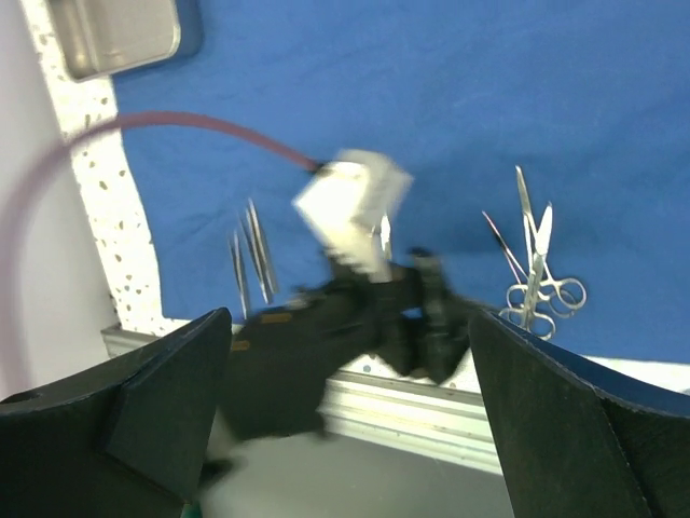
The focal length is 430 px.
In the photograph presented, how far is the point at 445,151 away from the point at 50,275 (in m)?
0.733

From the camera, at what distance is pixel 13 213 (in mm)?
701

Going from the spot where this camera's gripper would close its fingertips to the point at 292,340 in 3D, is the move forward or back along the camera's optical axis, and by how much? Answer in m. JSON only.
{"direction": "forward", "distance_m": 0.057}

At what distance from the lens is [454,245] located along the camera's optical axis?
1.429 feet

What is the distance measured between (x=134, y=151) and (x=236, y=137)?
0.207 m

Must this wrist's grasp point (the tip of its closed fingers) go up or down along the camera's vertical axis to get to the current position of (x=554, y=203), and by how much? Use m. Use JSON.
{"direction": "up", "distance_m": 0.074}

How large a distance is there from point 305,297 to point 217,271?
379 mm

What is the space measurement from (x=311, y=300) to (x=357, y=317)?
1.24 inches

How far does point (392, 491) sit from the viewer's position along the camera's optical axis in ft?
1.952

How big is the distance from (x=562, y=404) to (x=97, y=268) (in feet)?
3.024

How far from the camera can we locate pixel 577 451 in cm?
7.8

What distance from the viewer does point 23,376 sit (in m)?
0.726

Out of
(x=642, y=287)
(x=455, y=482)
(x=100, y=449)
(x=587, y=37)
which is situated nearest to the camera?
(x=100, y=449)

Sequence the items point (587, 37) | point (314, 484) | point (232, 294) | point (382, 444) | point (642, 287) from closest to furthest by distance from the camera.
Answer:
1. point (587, 37)
2. point (642, 287)
3. point (382, 444)
4. point (232, 294)
5. point (314, 484)

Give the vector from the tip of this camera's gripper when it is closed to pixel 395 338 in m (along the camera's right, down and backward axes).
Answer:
(0.028, 0.029, -0.126)

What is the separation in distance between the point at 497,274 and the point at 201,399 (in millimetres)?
358

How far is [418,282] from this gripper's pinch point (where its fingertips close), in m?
0.121

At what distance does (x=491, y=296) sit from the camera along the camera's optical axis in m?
0.433

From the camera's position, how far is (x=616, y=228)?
1.183 ft

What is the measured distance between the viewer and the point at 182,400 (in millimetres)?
106

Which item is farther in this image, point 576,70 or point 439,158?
point 439,158

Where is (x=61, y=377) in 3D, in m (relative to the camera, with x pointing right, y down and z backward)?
(-0.543, 0.207, -0.780)

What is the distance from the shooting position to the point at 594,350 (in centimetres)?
39.9

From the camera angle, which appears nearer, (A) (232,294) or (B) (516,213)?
(B) (516,213)

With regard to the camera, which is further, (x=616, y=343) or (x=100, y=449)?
(x=616, y=343)

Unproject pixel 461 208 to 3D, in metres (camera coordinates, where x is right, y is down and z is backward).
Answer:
(0.107, -0.056, -0.420)

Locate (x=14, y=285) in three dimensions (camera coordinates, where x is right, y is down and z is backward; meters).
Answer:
(-0.573, 0.033, -0.707)
